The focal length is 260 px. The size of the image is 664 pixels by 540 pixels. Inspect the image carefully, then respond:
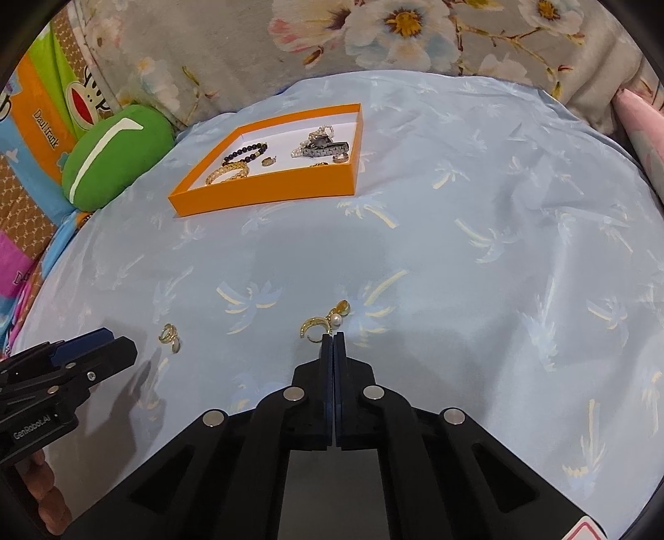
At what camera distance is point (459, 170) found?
0.22 metres

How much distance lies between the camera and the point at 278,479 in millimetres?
46

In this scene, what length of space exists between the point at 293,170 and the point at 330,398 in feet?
0.60

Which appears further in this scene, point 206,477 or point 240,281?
point 240,281

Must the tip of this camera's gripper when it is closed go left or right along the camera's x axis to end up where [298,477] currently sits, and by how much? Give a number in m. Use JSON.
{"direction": "left", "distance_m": 0.017}

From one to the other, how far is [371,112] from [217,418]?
416 millimetres

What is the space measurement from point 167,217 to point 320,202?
210mm

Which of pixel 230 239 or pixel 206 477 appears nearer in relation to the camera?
pixel 206 477

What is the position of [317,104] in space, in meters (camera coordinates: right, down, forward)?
(-0.029, -0.312, 0.381)

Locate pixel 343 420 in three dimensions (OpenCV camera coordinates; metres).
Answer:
(0.003, 0.042, 0.069)

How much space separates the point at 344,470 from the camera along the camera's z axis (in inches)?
3.60

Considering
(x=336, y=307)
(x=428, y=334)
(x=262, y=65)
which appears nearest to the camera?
(x=428, y=334)

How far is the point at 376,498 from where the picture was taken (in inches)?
3.16

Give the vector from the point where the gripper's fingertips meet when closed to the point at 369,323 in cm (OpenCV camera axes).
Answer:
(1.9, -1.3, 0.8)

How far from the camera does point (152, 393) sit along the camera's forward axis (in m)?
0.13

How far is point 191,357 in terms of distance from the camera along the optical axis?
0.465 ft

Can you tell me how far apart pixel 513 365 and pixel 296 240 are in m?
0.17

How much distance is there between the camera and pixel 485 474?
0.150ft

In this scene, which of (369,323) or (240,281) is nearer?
(369,323)

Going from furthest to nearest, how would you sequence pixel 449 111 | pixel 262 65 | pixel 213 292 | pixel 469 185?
pixel 262 65
pixel 449 111
pixel 469 185
pixel 213 292

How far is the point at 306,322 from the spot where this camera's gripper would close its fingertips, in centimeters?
2.6

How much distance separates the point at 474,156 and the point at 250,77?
1.647 ft

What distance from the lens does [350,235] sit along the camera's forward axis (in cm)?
18.4

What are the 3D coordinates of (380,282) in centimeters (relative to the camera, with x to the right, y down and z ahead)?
(2.8, 0.2, 15.3)

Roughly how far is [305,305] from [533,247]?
6.45 inches

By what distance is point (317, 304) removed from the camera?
151 millimetres

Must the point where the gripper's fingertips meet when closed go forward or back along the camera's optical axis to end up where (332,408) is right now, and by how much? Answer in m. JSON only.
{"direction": "back", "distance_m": 0.052}
